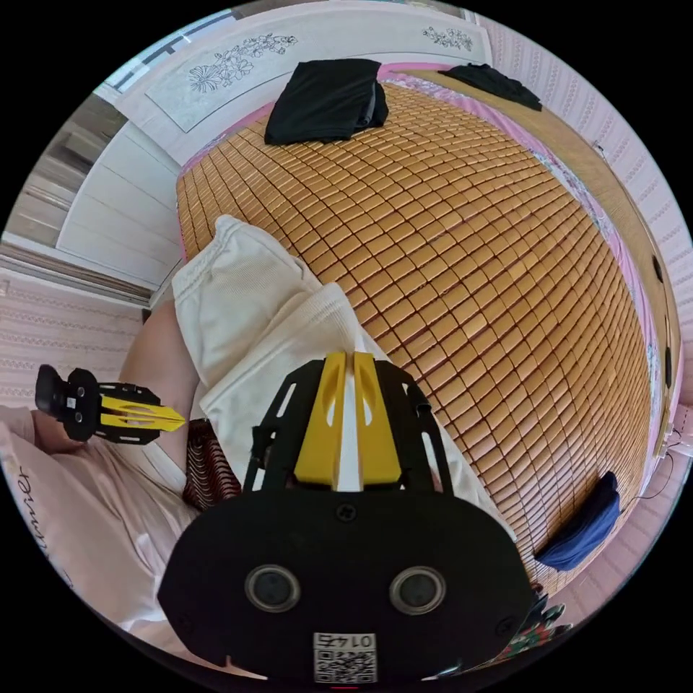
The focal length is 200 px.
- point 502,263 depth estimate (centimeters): 20.3
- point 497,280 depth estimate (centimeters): 20.4
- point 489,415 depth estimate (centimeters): 19.6
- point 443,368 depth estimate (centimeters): 20.9
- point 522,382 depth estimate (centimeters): 19.2
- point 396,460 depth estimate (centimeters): 6.2
